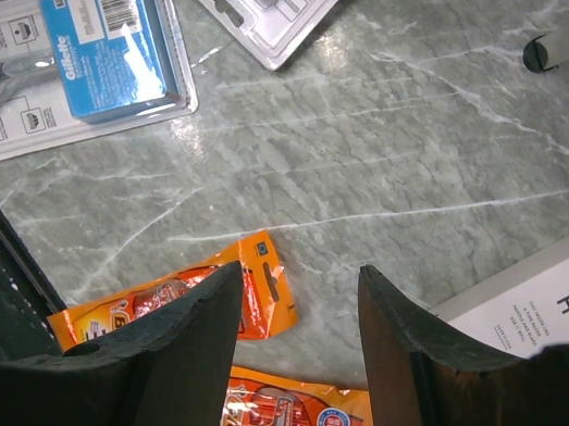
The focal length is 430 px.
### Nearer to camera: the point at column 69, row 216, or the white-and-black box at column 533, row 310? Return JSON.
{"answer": "white-and-black box at column 533, row 310"}

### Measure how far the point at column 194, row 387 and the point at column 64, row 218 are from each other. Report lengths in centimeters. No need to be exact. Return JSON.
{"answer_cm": 29}

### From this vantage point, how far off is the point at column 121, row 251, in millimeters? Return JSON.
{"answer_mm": 339}

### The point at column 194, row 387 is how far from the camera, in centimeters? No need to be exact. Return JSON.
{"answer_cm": 9}

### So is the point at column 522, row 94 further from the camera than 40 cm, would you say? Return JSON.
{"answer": false}

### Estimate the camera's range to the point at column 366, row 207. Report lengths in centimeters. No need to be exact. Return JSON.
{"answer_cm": 31}

